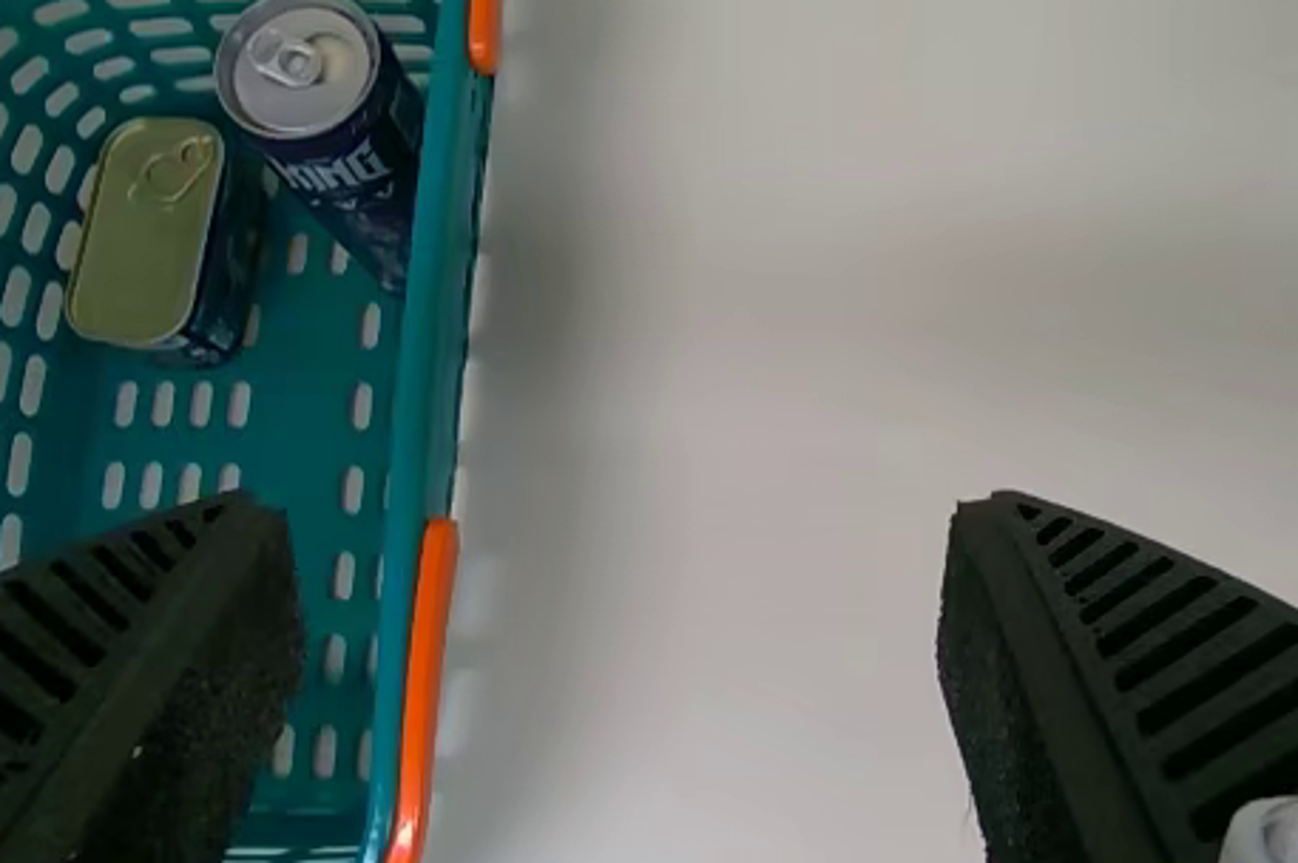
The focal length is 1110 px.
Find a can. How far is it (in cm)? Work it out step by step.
Pixel: (313, 83)
Edges: (285, 183), (410, 80)
Size in pixels = √((410 - 285)² + (183 - 80)²) = 162 px
Actual size ≈ 5.4 cm
Distance = focal length · actual size / size in pixels = 1110 · 5.4 / 162 = 37.0 cm
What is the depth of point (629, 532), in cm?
32.8
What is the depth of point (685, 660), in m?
0.318
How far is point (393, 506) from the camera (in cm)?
26.4
